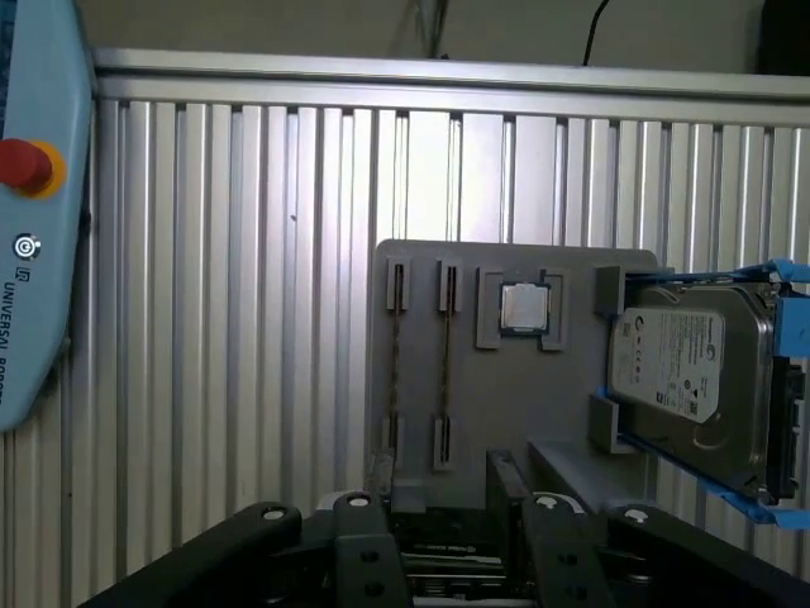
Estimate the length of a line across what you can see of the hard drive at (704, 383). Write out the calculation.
Physical span ≈ 10.0 cm
Edges: (701, 475), (709, 283)
Span in the image = sqrt((709 - 701)^2 + (475 - 283)^2) = 192 px
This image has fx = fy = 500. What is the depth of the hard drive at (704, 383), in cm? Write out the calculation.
Depth = focal length * physical span / span in the image = 500 * 10.0 / 192 = 26.0 cm
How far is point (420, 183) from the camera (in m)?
0.363
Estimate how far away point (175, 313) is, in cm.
36.1
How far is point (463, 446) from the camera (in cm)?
36.3
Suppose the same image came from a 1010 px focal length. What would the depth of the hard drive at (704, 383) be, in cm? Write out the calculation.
Depth = focal length * physical span / span in the image = 1010 * 10.0 / 192 = 52.6 cm
